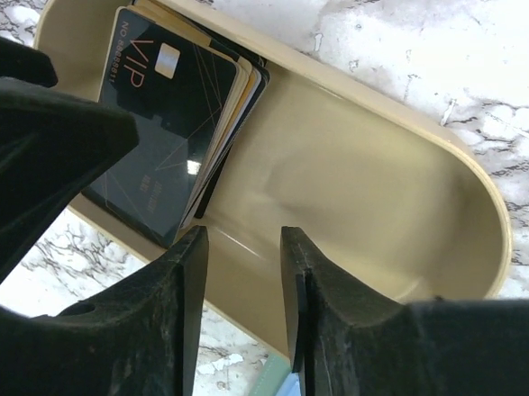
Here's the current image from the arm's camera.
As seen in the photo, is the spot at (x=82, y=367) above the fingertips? no
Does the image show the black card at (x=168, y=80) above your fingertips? yes
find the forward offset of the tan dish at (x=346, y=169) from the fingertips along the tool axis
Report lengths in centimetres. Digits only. 3.0
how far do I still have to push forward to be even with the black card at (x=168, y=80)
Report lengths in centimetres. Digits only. 4.4
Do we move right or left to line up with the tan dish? right
